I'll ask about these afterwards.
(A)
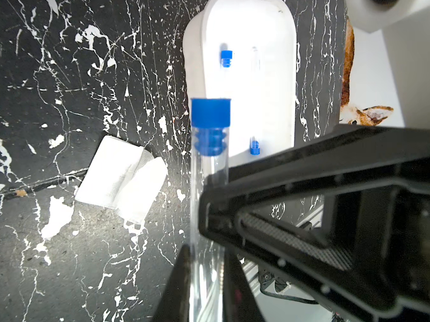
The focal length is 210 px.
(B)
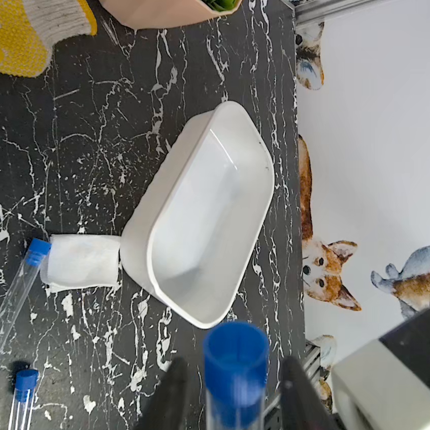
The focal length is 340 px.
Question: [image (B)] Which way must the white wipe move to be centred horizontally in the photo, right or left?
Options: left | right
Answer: right

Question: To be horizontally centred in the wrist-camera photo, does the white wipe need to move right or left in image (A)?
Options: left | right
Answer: right

